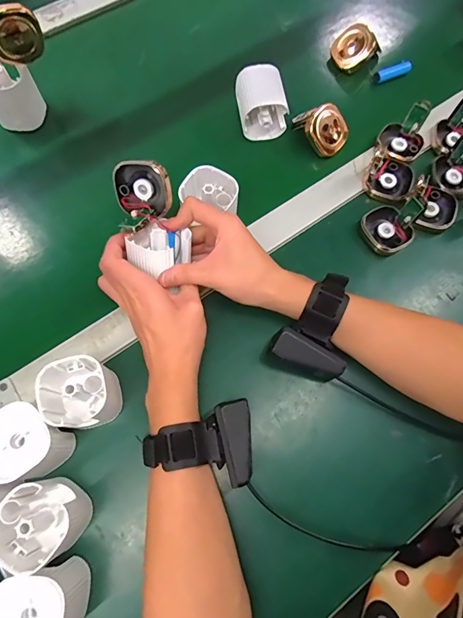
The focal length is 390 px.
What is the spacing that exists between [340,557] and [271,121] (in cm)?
46.0

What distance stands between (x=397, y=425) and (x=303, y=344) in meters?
0.12

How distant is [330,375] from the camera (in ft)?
1.22

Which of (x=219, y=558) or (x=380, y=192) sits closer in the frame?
(x=219, y=558)

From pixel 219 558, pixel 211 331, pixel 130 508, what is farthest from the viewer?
pixel 211 331

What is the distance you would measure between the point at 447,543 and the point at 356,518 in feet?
0.32

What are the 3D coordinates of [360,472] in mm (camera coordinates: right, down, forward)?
(122, 154, 373)

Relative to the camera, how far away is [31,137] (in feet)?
1.61

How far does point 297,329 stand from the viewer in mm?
372

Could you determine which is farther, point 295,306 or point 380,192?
point 380,192

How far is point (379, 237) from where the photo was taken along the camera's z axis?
1.464 ft

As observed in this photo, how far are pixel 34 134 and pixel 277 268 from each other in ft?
1.17

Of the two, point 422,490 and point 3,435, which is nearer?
point 3,435

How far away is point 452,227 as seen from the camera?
0.47 metres

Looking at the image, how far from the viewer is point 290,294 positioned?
1.210 ft

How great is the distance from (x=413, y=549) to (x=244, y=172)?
1.558ft

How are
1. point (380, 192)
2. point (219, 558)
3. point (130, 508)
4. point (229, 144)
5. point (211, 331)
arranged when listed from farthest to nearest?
point (229, 144), point (380, 192), point (211, 331), point (130, 508), point (219, 558)

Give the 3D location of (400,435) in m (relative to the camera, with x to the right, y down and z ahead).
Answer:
(0.163, 0.123, 0.381)

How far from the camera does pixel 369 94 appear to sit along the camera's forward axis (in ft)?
1.81

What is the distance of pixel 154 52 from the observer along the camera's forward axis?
0.55 m

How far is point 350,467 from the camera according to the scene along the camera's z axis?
37.3 centimetres

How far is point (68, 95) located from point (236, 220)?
0.33 m

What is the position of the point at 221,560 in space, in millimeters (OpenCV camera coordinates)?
(-7, 190, 299)
